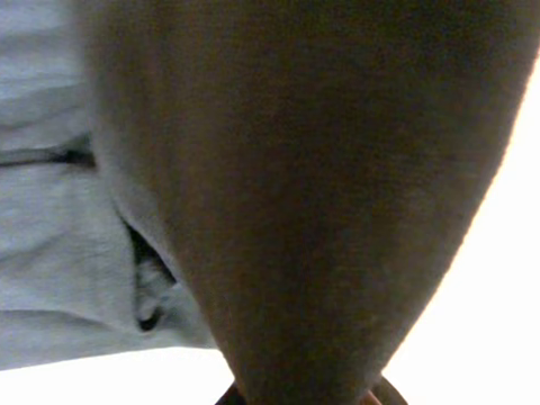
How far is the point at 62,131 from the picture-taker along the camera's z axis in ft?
0.572

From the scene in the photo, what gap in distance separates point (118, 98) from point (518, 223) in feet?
0.769

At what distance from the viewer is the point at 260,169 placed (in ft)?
0.436

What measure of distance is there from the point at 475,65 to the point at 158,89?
14.9 centimetres

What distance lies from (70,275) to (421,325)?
0.210 metres

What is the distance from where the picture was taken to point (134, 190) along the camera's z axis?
17.5 cm

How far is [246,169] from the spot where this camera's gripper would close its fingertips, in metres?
0.063

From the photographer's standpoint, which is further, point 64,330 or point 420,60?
point 64,330

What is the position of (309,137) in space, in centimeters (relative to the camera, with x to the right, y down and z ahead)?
(1.6, -2.5, 13.9)

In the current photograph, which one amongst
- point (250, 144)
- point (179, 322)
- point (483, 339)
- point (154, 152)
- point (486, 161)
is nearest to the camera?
point (250, 144)

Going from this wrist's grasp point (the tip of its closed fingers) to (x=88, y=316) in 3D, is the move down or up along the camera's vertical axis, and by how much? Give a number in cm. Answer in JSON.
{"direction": "down", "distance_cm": 2.7}

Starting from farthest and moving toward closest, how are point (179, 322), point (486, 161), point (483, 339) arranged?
point (483, 339) → point (179, 322) → point (486, 161)

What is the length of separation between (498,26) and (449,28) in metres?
0.030

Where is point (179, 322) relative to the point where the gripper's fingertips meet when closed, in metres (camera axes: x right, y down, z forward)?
(-0.058, 0.034, 0.118)

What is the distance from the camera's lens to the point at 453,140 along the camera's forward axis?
0.172 m

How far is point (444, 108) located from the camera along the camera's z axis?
0.166 metres

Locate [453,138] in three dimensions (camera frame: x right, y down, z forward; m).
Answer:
(0.090, -0.031, 0.172)

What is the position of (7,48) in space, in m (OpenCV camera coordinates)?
(-0.109, -0.064, 0.159)

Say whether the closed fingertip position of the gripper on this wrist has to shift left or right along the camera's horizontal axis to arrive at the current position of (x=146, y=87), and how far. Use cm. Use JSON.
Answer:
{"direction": "left", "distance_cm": 6.1}

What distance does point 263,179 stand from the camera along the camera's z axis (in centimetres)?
13.1

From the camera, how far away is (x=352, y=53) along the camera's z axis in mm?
149

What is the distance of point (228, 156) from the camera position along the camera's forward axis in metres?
0.139

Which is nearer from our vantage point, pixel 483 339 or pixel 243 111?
pixel 243 111

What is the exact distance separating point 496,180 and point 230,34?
167 millimetres

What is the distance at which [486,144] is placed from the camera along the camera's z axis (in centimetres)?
18.6

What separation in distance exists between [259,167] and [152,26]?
0.270 feet

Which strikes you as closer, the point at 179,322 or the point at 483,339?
the point at 179,322
